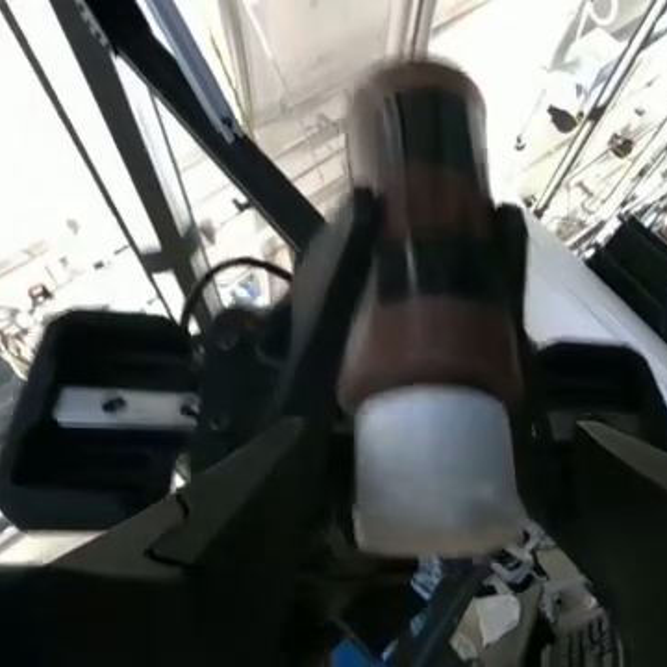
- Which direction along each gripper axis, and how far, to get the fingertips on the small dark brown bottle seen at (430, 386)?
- left by 0.003 metres, then up by 0.016 metres, then back by 0.010 metres
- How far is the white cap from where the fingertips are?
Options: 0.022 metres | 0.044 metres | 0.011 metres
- 0.022 metres
